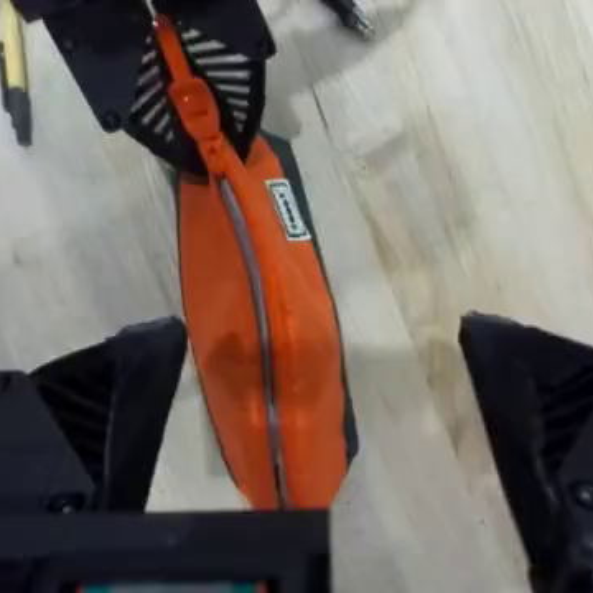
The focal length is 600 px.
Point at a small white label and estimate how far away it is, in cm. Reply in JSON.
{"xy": [297, 231], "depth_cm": 33.2}
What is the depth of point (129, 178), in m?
0.379
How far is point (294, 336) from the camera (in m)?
0.286
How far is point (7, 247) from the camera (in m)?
0.376
